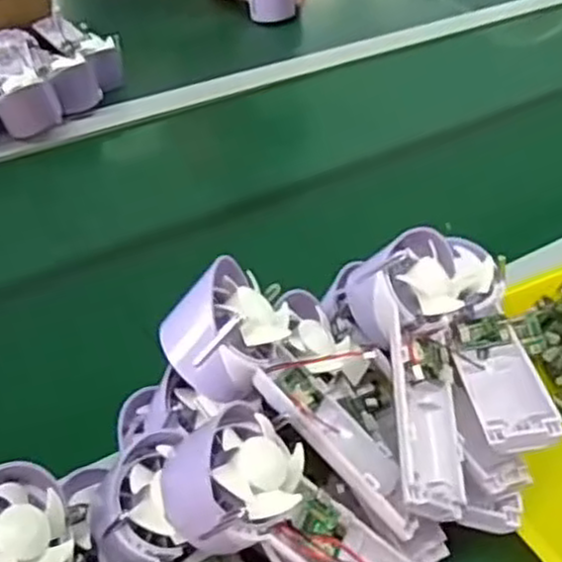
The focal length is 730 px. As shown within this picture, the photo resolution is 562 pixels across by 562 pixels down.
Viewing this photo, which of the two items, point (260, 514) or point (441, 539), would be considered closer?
point (260, 514)

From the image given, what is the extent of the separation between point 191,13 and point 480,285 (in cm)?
88.5

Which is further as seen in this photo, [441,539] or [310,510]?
[441,539]

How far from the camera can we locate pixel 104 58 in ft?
2.738

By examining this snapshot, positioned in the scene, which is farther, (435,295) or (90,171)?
(90,171)

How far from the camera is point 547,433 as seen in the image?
40.1 cm

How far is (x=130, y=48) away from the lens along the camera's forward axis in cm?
122.8

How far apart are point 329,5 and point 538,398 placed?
106.1 centimetres

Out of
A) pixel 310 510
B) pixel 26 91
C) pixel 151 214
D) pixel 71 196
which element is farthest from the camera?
pixel 151 214

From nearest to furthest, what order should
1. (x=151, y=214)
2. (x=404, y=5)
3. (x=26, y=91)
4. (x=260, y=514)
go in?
(x=260, y=514) < (x=26, y=91) < (x=151, y=214) < (x=404, y=5)

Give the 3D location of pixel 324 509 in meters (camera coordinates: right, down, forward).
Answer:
(0.022, 0.117, 0.369)

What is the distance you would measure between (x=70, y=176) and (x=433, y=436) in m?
0.578

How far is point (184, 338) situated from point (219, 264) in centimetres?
4.4

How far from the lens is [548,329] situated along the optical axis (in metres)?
0.569

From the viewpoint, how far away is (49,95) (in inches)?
30.36

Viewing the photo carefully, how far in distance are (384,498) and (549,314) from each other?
241mm

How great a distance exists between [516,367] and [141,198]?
62.5cm

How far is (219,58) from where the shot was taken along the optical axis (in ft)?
4.144

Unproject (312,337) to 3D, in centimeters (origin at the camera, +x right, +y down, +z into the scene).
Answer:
(1.8, 3.4, 44.0)

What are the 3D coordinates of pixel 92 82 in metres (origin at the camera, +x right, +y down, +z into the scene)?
(-0.209, -0.218, 0.815)

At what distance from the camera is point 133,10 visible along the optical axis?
1.203 meters

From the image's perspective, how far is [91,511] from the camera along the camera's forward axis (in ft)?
1.252

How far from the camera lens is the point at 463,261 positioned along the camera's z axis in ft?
1.685
